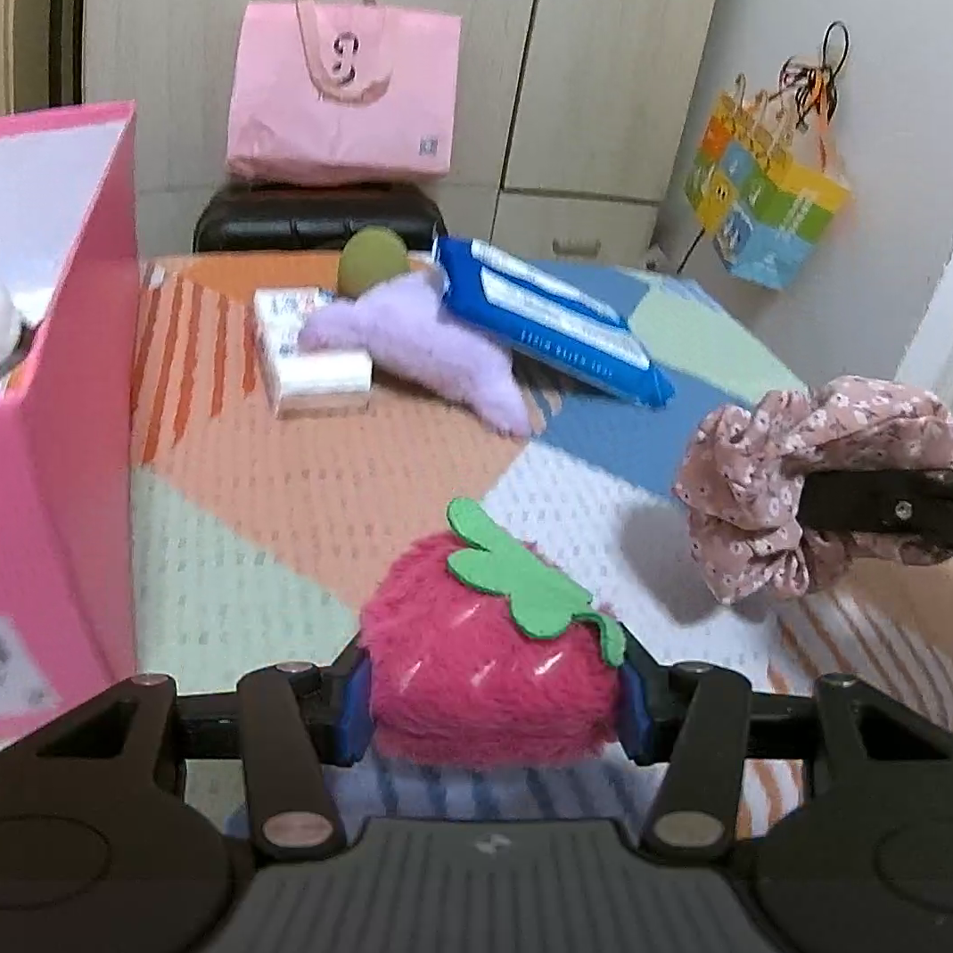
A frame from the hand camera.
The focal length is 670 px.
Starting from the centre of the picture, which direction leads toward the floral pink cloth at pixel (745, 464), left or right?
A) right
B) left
A
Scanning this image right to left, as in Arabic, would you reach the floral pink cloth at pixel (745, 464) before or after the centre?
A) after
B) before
B
